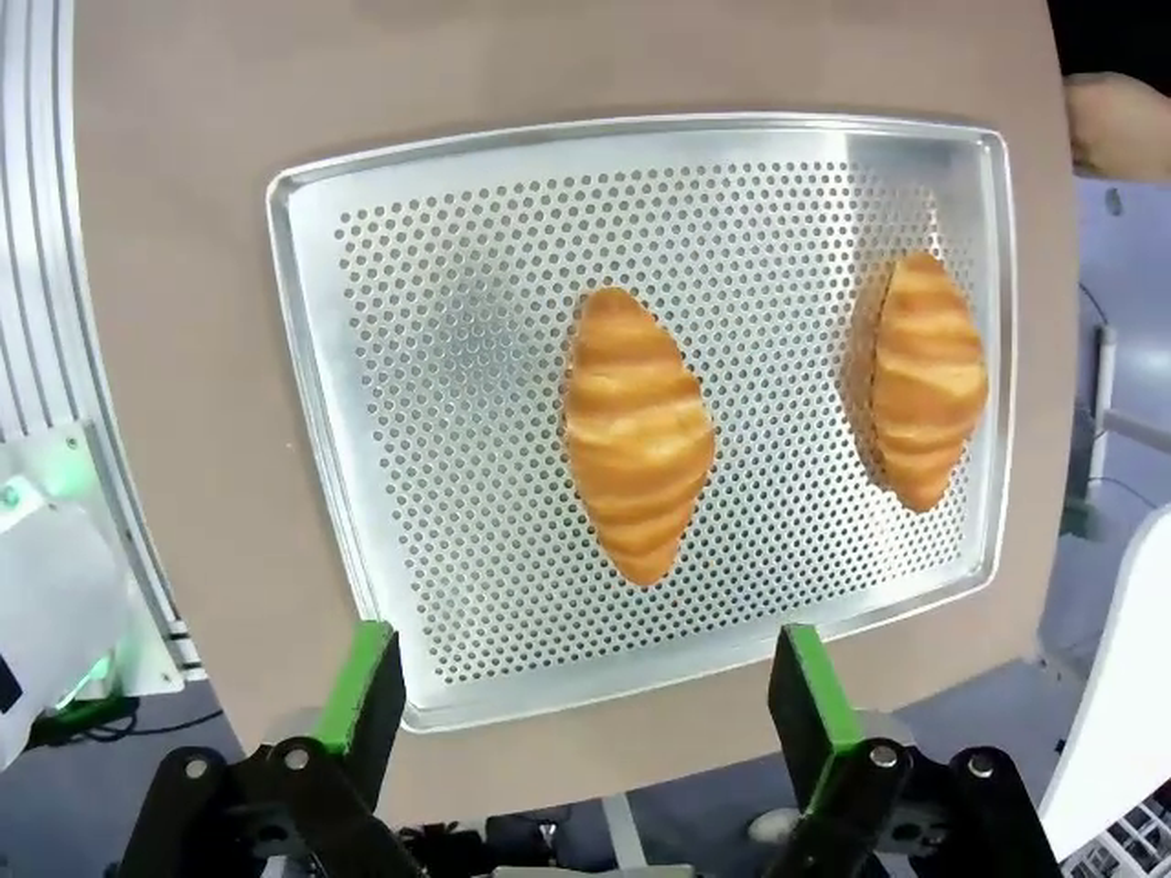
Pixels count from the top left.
- Looking at the picture, what's the actual width of the bread at (641, 434), in cm? Just the number.
= 6.4
- Roughly how long would you say the bread at (641, 434) is, in cm? Just the number.
= 13.0
